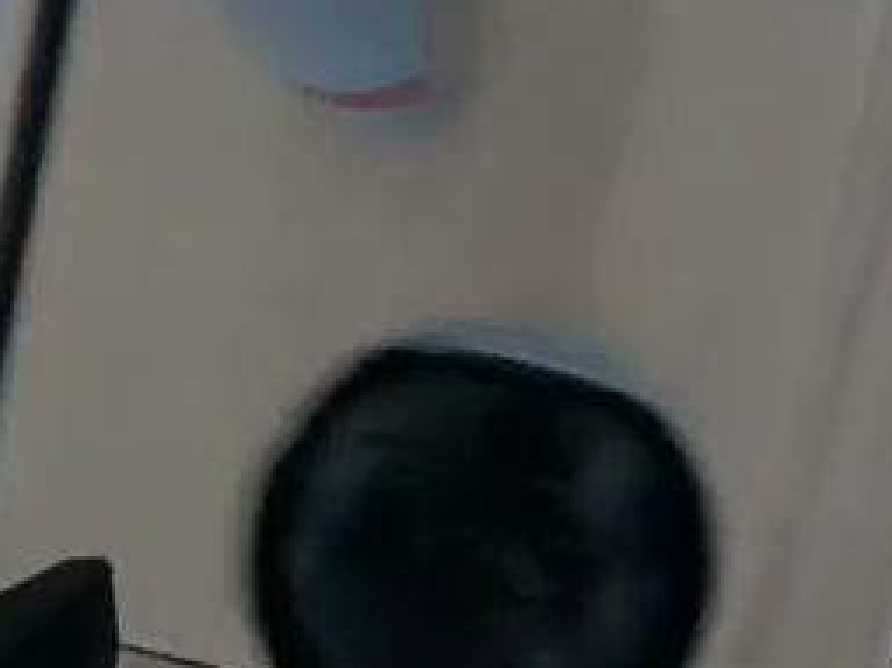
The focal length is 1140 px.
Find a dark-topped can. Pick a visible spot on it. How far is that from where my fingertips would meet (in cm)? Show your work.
Where the fingertips would meet: at (551, 629), depth ≈ 11.0 cm
Dark-topped can: at (484, 561), depth ≈ 12.7 cm
Ahead = object depth - fingertip depth = 12.7 - 11.0 = 1.7 cm
Right of the fingertips ≈ -0.6 cm
Down from the fingertips ≈ -0.5 cm
Total distance = √(ahead² + right² + down²) = √(1.7² + (-0.6)² + (-0.5)²) = 1.9 cm
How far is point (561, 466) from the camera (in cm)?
12.6
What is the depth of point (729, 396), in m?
0.28
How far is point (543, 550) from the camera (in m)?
0.13
